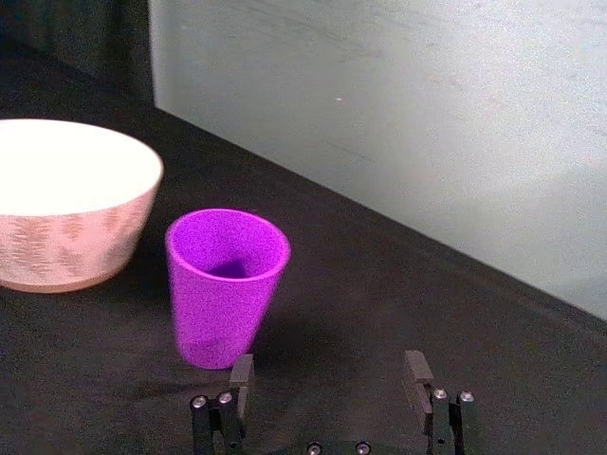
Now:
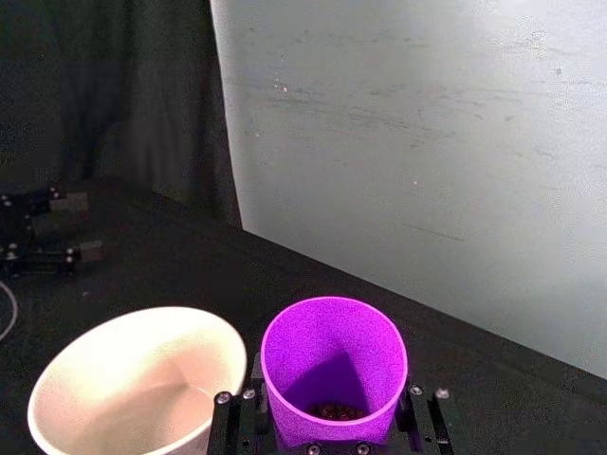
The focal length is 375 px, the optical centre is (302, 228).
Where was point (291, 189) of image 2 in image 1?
[213, 93]
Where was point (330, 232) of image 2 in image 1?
[249, 144]
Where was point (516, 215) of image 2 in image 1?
[421, 140]
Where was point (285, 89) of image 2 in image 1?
out of view
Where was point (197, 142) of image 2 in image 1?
[111, 19]
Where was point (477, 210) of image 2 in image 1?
[389, 133]
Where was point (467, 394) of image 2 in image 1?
[360, 253]
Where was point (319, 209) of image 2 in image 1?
[240, 117]
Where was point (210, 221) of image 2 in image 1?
[121, 95]
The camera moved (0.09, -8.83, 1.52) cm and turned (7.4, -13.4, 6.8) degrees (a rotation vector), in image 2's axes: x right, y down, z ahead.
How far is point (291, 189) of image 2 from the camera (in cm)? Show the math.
In image 1: (213, 93)
Lens distortion: small
Corrected for the turn = (213, 93) rotated by (-7.4, 13.4, -6.8) degrees = (292, 154)
Parallax in y = 154 − 189 = -35 px
Pixels from centre = 154 − 228 = -74 px
Depth = (focal length × move down − pixels from centre × move ahead) ÷ parallax = (375 × (-8.83) − (-74) × 1.52) ÷ (-35) = (-3311.25 − (-112.48)) ÷ (-35) = -3198.77 ÷ (-35) = 91.4 cm
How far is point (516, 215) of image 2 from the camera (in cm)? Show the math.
In image 1: (421, 140)
Lens distortion: small
Corrected for the turn = (421, 140) rotated by (-7.4, 13.4, -6.8) degrees = (513, 164)
Parallax in y = 164 − 215 = -51 px
Pixels from centre = 164 − 228 = -64 px
Depth = (focal length × move down − pixels from centre × move ahead) ÷ parallax = (375 × (-8.83) − (-64) × 1.52) ÷ (-51) = (-3311.25 − (-97.28)) ÷ (-51) = -3213.97 ÷ (-51) = 63.0 cm
